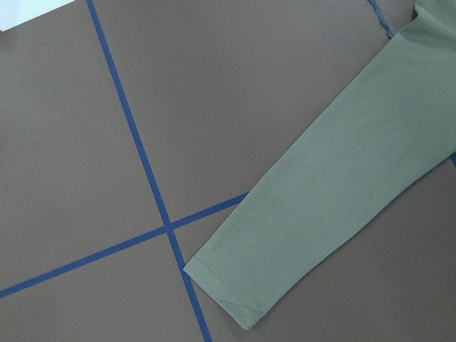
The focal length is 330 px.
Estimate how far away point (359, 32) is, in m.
0.490
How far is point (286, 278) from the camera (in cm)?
44.4
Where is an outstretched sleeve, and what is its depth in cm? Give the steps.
Location: (387, 130)
Edges: (308, 128), (391, 200)
Apparent size = √((391 − 308)² + (200 − 128)²) = 110 px
Real size ≈ 14.8 cm
Depth = focal length × real size / apparent size = 330 × 14.8 / 110 = 44.4 cm
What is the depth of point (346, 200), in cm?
45.3
